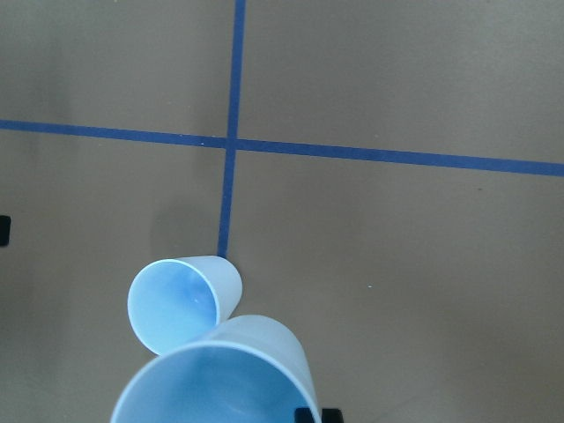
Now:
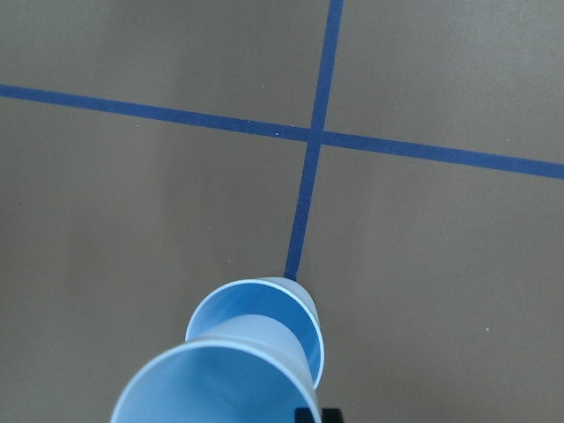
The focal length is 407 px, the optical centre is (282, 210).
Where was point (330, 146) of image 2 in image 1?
[242, 151]
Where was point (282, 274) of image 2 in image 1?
[216, 253]
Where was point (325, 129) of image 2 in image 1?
[238, 137]
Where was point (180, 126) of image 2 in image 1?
[131, 143]
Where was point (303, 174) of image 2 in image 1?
[224, 174]
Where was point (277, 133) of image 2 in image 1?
[202, 143]
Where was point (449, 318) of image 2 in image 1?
[340, 279]
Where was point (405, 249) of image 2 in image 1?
[304, 228]
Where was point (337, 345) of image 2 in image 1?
[259, 304]
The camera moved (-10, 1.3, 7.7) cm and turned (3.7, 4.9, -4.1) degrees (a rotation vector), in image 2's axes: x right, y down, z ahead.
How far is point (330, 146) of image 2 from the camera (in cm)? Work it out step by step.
In image 1: (242, 151)
Lens distortion: small
With the camera's turn undone = (242, 151) rotated by (-3.7, -4.9, 4.1) degrees = (210, 173)
Shift in x = 210 - 330 = -120 px
Pixels from centre = 210 - 282 = -72 px
Depth = (focal length * move right - pixels from centre * move ahead) / shift = (407 * (-10) - (-72) * 7.7) / (-120) = (-4070 - (-554.4)) / (-120) = -3515.6 / (-120) = 29.3 cm
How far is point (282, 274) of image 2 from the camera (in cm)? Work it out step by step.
In image 1: (216, 253)
Lens distortion: small
With the camera's turn undone = (216, 253) rotated by (-3.7, -4.9, 4.1) degrees = (175, 275)
Shift in x = 175 - 282 = -107 px
Pixels from centre = 175 - 282 = -107 px
Depth = (focal length * move right - pixels from centre * move ahead) / shift = (407 * (-10) - (-107) * 7.7) / (-107) = (-4070 - (-823.9)) / (-107) = -3246.1 / (-107) = 30.3 cm
